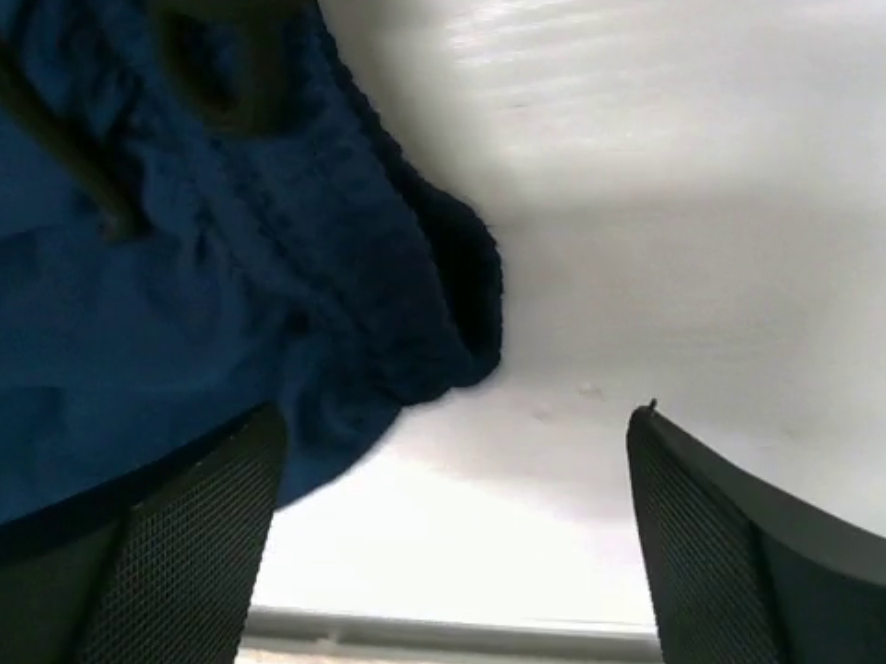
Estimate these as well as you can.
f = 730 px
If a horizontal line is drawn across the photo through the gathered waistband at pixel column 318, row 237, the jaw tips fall below it.
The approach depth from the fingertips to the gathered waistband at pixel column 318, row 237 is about 3.1 centimeters.
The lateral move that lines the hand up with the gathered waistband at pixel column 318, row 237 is 2.9 centimeters to the left.
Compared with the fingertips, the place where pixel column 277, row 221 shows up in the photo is higher.
